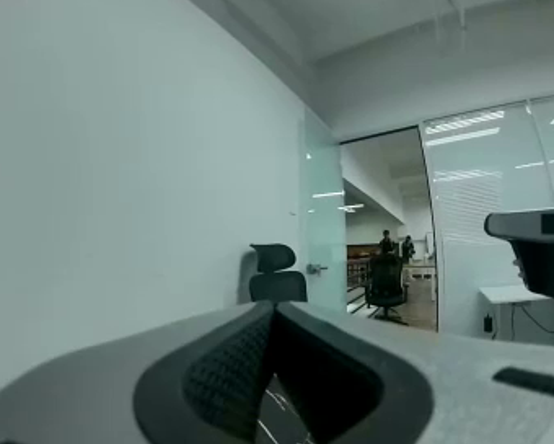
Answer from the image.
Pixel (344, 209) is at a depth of 2.58 m.
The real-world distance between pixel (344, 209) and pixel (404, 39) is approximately 2.14 m.
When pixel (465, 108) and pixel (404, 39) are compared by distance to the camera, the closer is pixel (465, 108).
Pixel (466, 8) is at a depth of 1.72 m.
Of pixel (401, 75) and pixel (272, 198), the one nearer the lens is pixel (272, 198).
